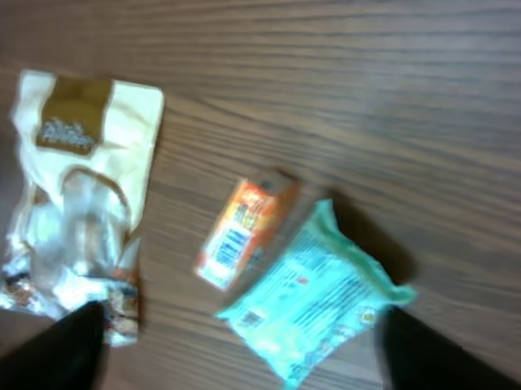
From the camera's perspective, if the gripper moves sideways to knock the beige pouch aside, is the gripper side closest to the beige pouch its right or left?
left

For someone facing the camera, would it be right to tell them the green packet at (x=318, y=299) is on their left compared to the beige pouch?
yes

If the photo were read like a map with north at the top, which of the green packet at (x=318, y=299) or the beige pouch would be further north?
the beige pouch

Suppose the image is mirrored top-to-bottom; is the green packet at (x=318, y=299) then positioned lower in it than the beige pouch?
no

